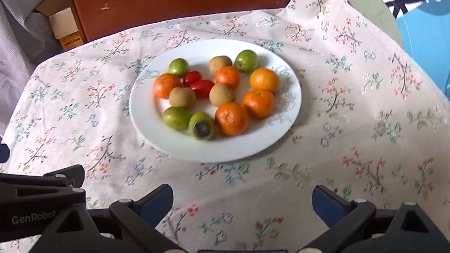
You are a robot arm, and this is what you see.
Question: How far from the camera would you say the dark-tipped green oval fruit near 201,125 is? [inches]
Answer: 8.2 inches

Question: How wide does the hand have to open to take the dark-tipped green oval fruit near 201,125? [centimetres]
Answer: 2.5 centimetres

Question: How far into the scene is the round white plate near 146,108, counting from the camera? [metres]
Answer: 0.248 metres

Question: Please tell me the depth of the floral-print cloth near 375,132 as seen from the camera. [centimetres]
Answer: 24.7 centimetres

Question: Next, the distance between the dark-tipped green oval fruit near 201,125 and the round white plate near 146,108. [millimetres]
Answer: 85 millimetres

